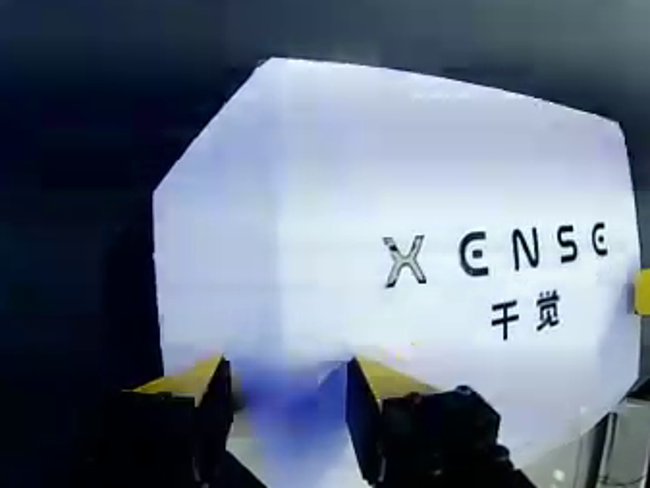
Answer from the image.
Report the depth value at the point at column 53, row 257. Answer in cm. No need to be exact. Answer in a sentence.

It's roughly 12 cm from the lens.

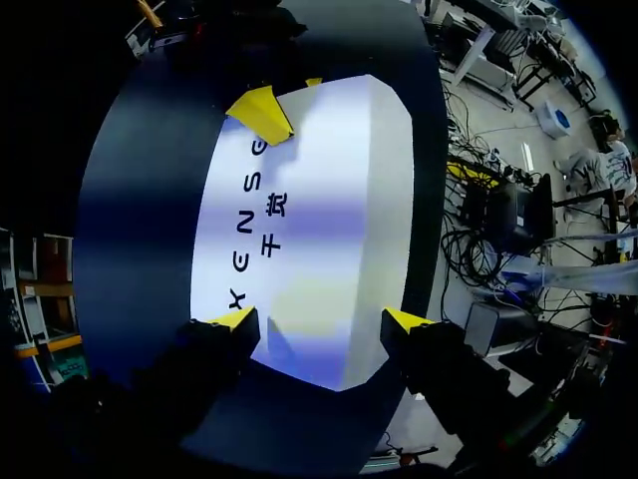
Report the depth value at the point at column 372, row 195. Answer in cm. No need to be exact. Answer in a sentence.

It's roughly 10 cm from the lens.

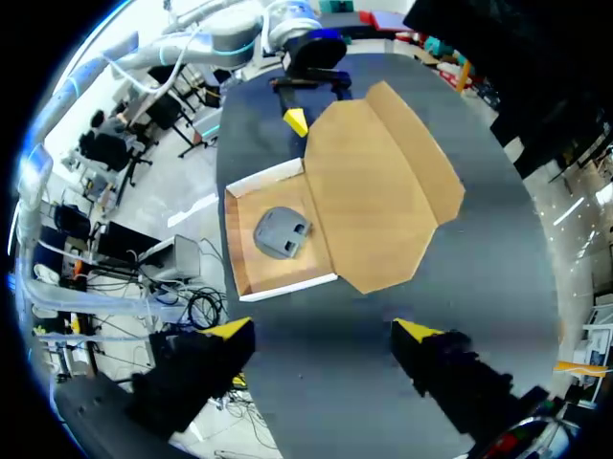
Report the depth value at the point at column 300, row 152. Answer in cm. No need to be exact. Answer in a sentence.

It's roughly 36 cm from the lens.

